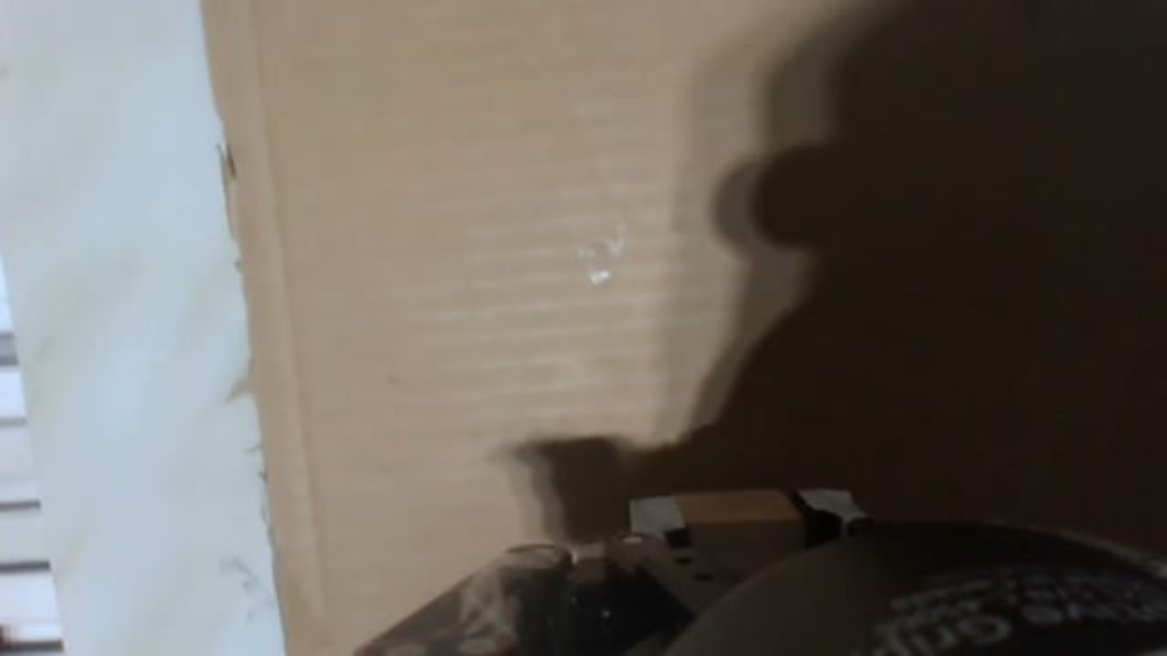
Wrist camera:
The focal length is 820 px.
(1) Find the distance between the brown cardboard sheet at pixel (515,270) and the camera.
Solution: approximately 23.5 centimetres
